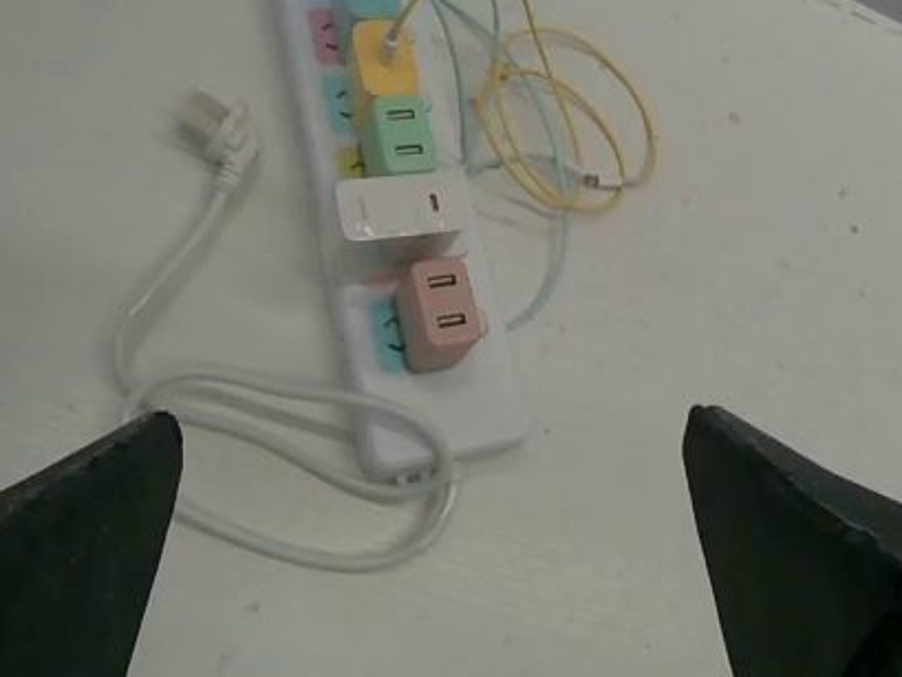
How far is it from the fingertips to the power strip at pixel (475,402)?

Around 262 mm, I'd say.

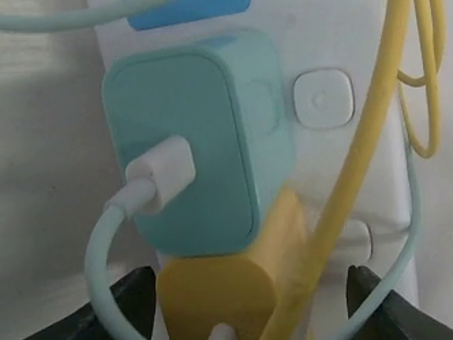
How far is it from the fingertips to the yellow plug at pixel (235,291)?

Around 38 mm, I'd say.

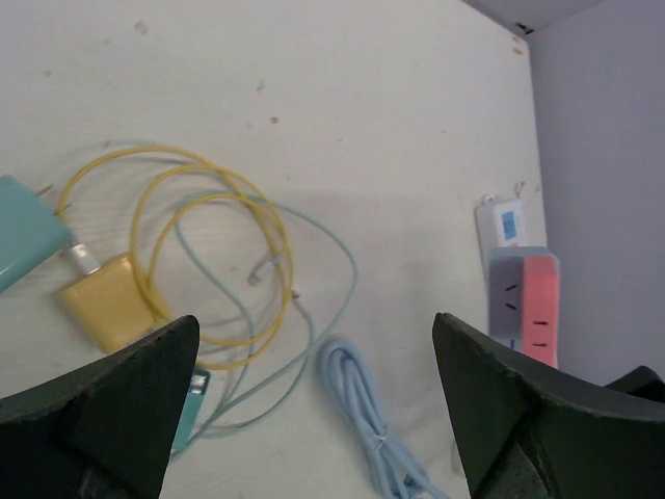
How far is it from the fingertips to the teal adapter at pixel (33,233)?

Around 149 mm, I'd say.

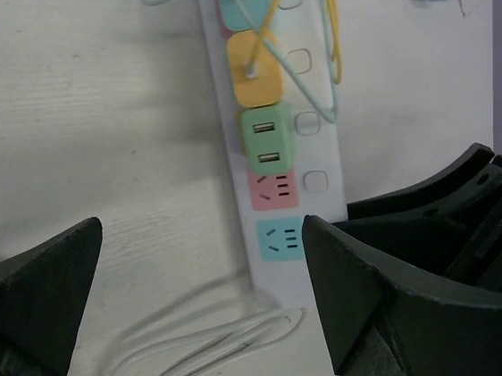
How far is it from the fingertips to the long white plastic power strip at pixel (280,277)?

Around 150 mm, I'd say.

